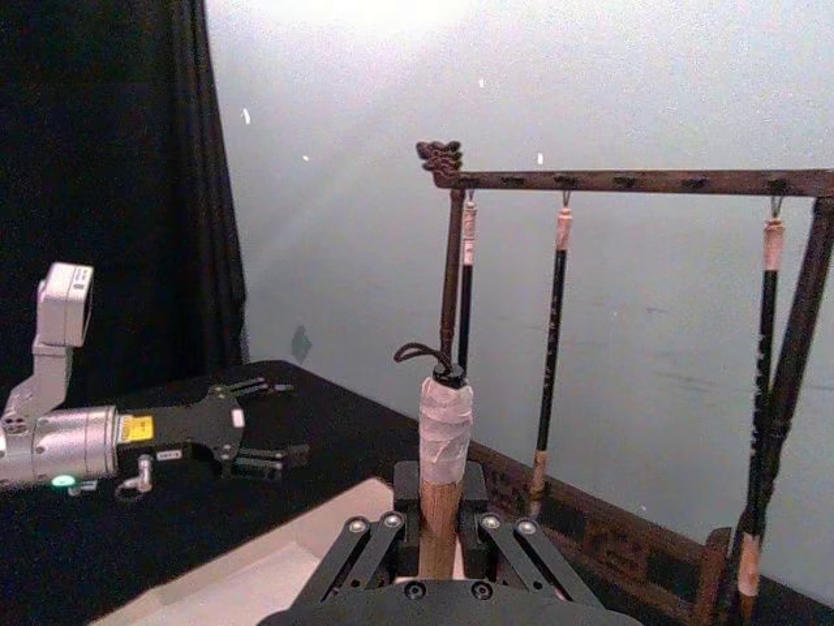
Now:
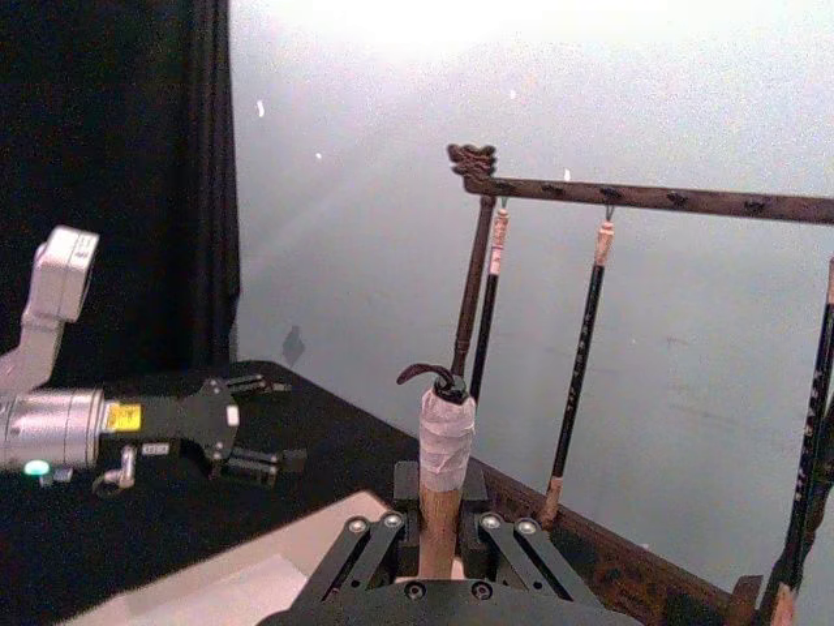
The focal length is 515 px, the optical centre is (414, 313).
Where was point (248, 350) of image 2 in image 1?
[258, 351]
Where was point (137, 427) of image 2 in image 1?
[150, 436]
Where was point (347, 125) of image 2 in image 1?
[329, 126]
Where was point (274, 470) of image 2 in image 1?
[280, 465]
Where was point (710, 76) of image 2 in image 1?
[666, 51]
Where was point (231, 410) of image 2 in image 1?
[236, 413]
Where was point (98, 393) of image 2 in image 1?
[111, 409]
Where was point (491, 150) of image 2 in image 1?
[457, 145]
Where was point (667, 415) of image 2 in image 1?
[653, 383]
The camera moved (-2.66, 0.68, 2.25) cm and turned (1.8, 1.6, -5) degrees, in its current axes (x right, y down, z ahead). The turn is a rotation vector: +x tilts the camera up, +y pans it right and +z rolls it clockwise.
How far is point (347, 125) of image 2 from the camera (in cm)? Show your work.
Match in image 1: (329, 126)
Lens distortion: small
With the camera's turn undone = (329, 126) rotated by (-1.8, -1.6, 5) degrees = (331, 136)
Shift in x = 331 - 347 = -16 px
Pixels from centre = 331 - 414 = -83 px
Depth = (focal length * move right - pixels from centre * move ahead) / shift = (515 * (-2.66) - (-83) * 2.25) / (-16) = (-1369.9 - (-186.75)) / (-16) = -1183.15 / (-16) = 73.9 cm
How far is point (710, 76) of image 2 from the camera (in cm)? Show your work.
Match in image 1: (666, 51)
Lens distortion: small
With the camera's turn undone = (666, 51) rotated by (-1.8, -1.6, 5) degrees = (665, 96)
Shift in x = 665 - 710 = -45 px
Pixels from centre = 665 - 414 = 251 px
Depth = (focal length * move right - pixels from centre * move ahead) / shift = (515 * (-2.66) - 251 * 2.25) / (-45) = (-1369.9 - 564.75) / (-45) = -1934.65 / (-45) = 43.0 cm
